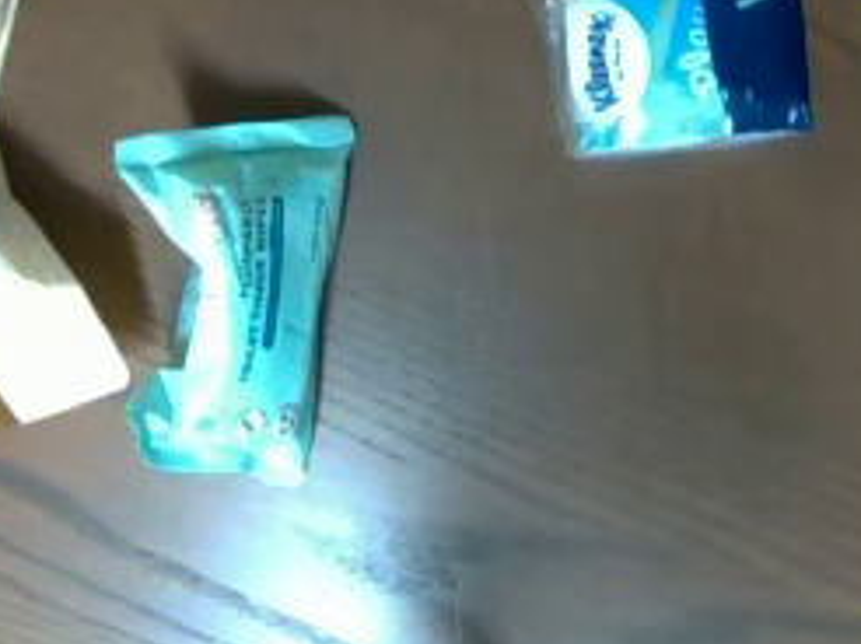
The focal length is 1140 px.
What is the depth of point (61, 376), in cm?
39.1
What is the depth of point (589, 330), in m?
0.404
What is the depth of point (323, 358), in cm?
41.0
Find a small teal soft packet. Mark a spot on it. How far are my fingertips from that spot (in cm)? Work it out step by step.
Where the fingertips would meet: at (345, 595), depth ≈ 9.5 cm
Small teal soft packet: at (236, 187), depth ≈ 36.6 cm
Ahead = object depth − fingertip depth = 36.6 − 9.5 = 27.1 cm
Right of the fingertips ≈ -3.8 cm
Down from the fingertips ≈ -3.6 cm
Distance = √(ahead² + right² + down²) = √(27.1² + (-3.8)² + (-3.6)²) = 27.6 cm
